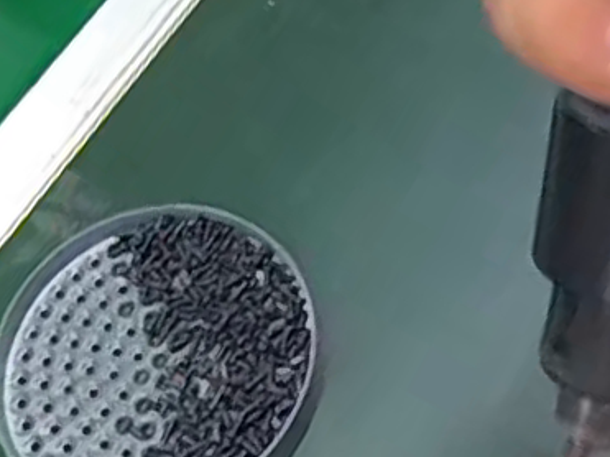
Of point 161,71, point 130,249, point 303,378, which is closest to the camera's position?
point 303,378

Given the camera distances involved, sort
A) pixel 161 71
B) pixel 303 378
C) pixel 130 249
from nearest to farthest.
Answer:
pixel 303 378 → pixel 130 249 → pixel 161 71

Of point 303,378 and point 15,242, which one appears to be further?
point 15,242

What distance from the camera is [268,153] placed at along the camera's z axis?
0.387 meters

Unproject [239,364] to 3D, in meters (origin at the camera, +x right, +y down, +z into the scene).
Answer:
(-0.023, 0.046, 0.332)

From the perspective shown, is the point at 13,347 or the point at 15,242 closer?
the point at 13,347

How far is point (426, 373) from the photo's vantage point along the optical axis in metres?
0.339

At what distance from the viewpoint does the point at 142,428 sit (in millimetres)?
329

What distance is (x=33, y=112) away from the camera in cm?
42.8

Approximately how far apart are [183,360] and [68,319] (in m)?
0.049

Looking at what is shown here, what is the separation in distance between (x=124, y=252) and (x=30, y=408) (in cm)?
6.5

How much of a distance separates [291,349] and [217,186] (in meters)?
0.085

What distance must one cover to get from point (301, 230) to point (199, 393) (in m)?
0.074

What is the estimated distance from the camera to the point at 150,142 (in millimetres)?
402

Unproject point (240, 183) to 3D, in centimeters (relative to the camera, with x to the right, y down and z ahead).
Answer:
(-2.6, -1.8, 38.3)

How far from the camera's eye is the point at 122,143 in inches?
15.91

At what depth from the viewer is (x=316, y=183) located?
373 mm

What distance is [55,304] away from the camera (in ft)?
1.178

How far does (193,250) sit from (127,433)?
7.0cm

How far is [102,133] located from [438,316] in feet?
0.536

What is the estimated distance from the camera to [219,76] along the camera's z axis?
1.349 ft

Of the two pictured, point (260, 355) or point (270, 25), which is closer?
point (260, 355)

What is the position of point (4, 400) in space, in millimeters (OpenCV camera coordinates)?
(-106, 61, 343)
